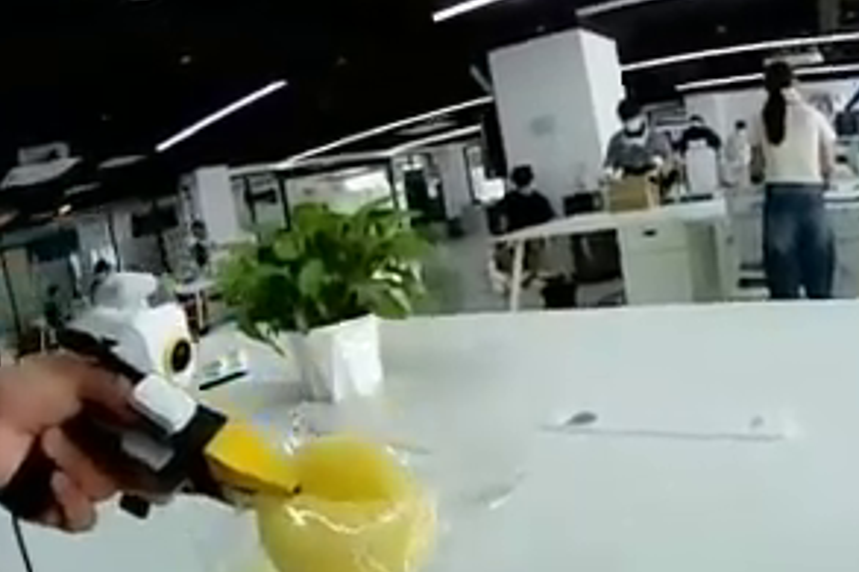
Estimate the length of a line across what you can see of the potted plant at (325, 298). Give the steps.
True span ≈ 30.5 cm
Opposite edges: (279, 347), (405, 215)
Span in pixels = √((405 - 279)² + (347 - 215)²) = 182 px
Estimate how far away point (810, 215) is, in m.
2.453
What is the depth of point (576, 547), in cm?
48.6
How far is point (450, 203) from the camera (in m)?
5.767
